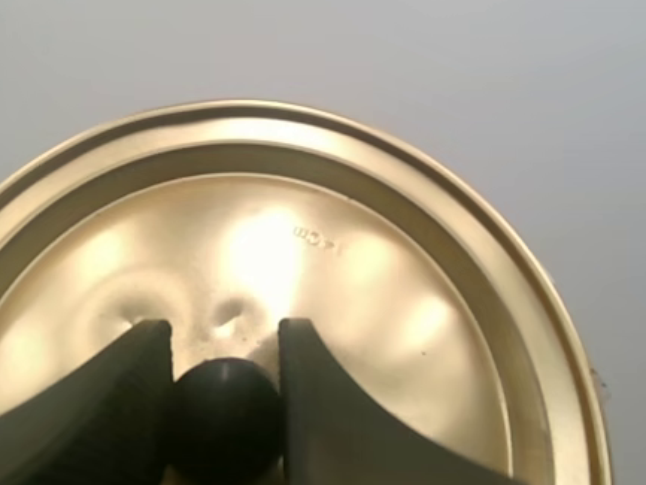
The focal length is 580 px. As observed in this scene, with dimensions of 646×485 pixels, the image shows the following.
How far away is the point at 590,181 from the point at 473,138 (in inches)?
2.78

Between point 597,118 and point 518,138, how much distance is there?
0.168 feet

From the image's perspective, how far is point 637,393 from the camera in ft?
1.036

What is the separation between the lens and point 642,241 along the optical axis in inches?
13.17

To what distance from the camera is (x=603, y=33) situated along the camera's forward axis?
0.372 metres

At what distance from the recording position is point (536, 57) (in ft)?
1.209

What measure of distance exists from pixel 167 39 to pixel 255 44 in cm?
6.0

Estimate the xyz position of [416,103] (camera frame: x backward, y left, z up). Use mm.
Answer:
(-363, -59, 87)

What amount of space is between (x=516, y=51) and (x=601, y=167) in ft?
0.296

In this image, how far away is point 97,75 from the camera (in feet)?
1.219

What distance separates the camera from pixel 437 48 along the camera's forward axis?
0.370 m

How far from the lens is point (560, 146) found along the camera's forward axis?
13.92 inches

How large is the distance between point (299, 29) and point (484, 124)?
0.441 ft

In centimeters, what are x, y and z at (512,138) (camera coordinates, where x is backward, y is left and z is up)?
(-35.7, -11.5, 6.4)

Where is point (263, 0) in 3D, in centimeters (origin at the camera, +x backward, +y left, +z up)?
(-38.0, 4.0, 16.4)

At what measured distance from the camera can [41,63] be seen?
376mm

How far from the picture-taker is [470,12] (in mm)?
375

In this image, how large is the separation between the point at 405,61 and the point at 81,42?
219 millimetres
